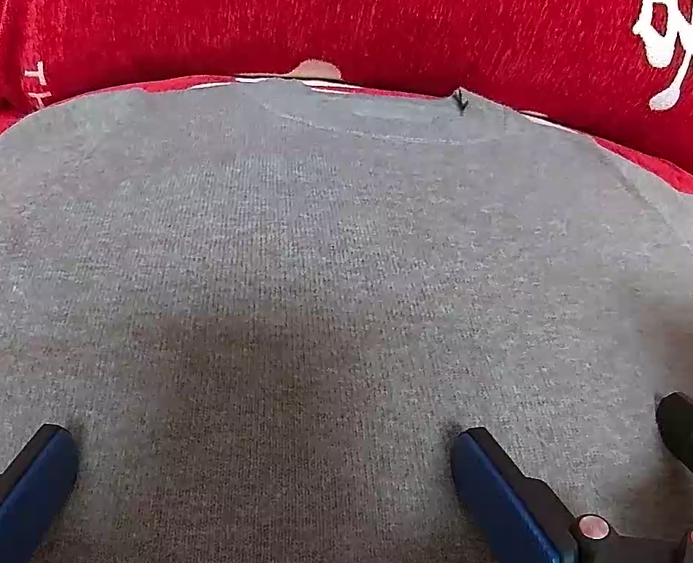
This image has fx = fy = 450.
the surface at (347, 428) depth value - 117 mm.
measured depth of the surface at (548, 193) - 223 mm.
closer one (the surface at (134, 317), the surface at (154, 417)) - The surface at (154, 417).
